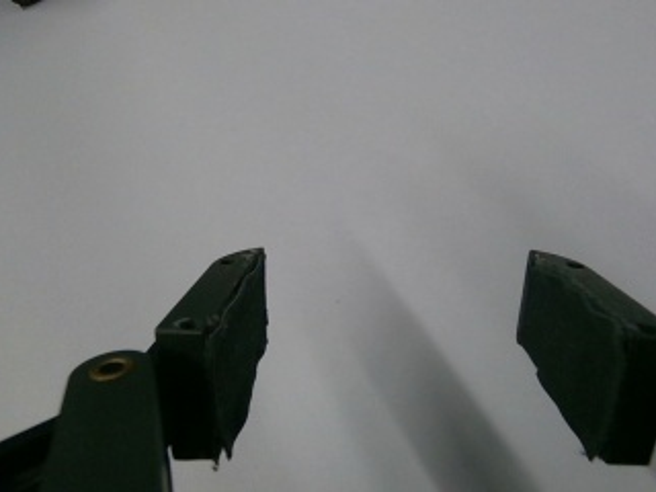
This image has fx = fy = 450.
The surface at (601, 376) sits 6.8 cm from the camera.
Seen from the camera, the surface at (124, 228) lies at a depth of 21.5 cm.
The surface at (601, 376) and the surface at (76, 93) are 31.9 cm apart.
